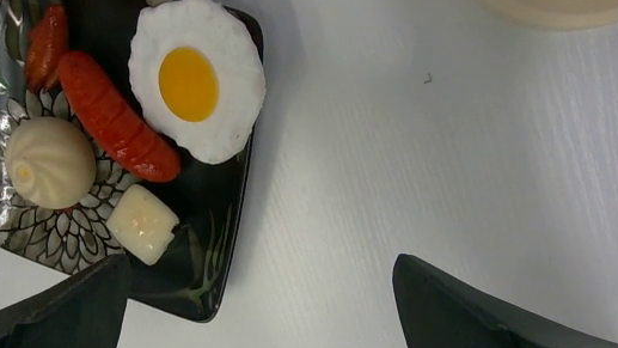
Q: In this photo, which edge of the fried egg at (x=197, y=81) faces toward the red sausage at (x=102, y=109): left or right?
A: left
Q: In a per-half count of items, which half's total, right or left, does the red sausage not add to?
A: right
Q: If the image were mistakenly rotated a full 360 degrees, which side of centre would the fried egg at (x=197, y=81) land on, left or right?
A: left
